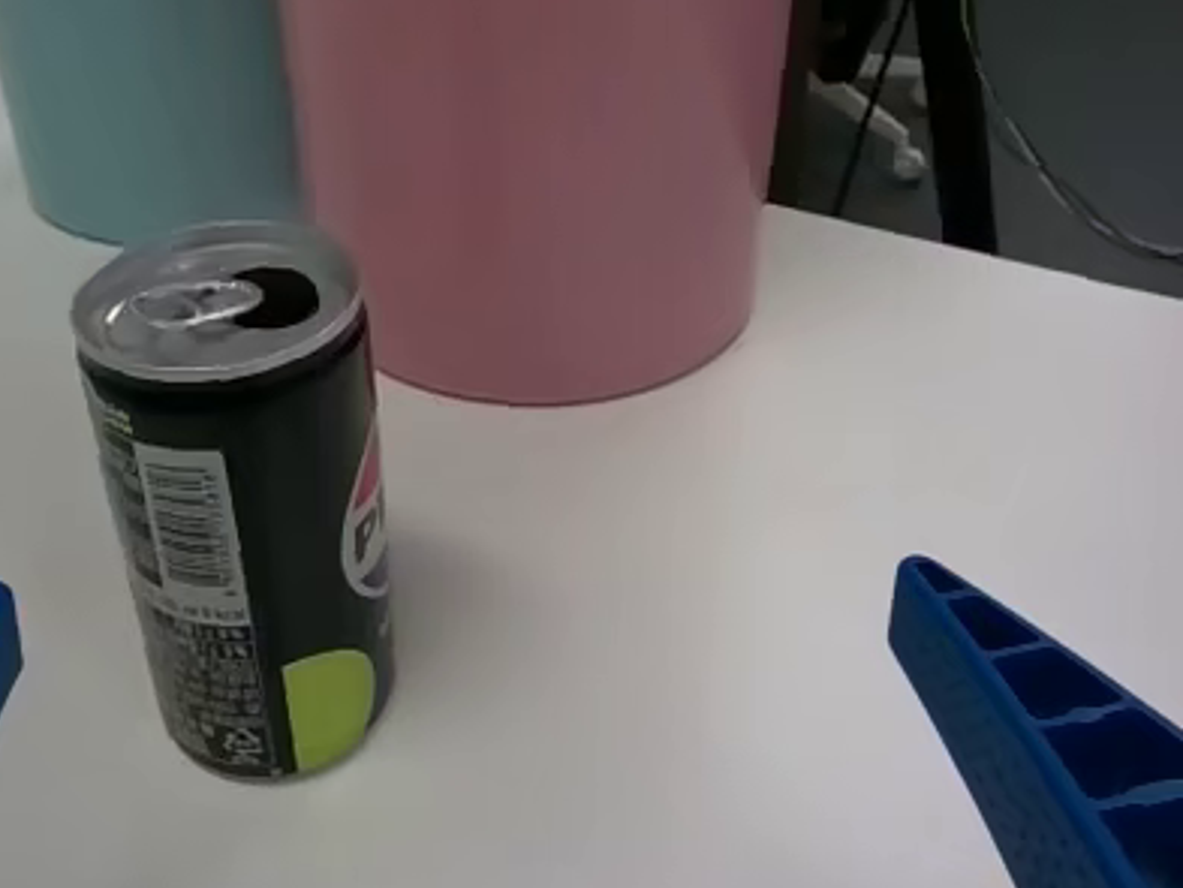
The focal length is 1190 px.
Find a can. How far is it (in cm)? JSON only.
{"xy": [233, 413], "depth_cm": 19.5}
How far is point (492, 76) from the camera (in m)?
0.297
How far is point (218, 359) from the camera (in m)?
0.196
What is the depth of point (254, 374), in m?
0.194
